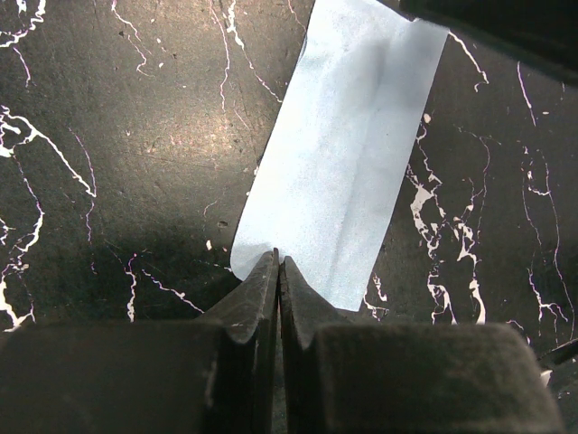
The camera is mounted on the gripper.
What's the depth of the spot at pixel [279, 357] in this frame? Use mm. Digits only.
154
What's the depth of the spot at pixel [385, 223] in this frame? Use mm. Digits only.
167
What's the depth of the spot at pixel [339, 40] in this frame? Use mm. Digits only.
157
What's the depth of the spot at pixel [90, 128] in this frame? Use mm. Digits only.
130
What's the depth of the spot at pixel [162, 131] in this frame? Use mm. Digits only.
137
